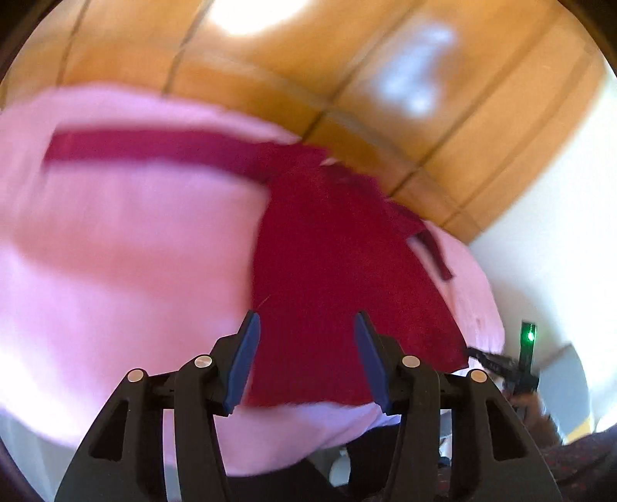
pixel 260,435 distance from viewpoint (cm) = 15
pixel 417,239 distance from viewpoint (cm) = 58
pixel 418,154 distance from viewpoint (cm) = 63
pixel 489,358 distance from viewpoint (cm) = 31
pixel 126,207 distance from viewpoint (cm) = 20
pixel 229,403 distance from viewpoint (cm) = 6
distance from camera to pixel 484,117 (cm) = 51
